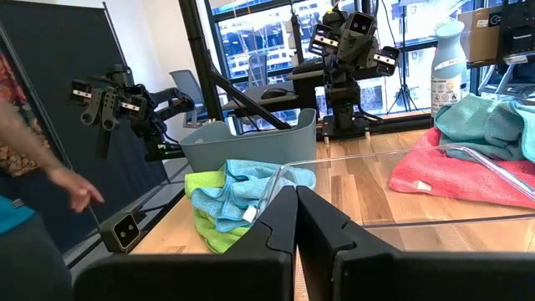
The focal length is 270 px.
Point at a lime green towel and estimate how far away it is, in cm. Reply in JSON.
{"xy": [209, 179], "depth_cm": 49.3}
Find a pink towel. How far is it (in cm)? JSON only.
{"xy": [437, 175], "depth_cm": 43.1}
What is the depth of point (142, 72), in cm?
308.3
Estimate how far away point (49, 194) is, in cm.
190.7
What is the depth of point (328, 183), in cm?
52.1
